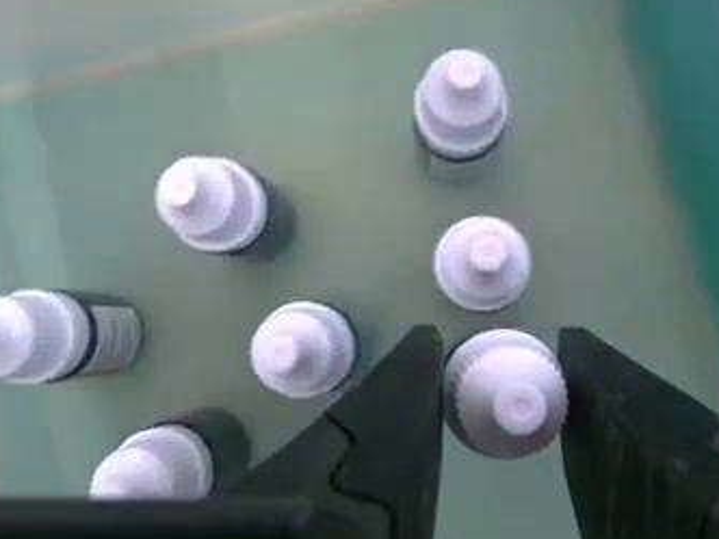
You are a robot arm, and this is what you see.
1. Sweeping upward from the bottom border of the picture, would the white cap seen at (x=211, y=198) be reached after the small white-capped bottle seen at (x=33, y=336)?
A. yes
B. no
A
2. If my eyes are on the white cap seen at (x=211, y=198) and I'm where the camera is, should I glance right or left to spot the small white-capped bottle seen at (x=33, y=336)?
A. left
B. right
A
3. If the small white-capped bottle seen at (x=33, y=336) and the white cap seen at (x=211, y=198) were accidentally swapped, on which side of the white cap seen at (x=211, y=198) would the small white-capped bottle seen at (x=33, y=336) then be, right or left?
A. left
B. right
B
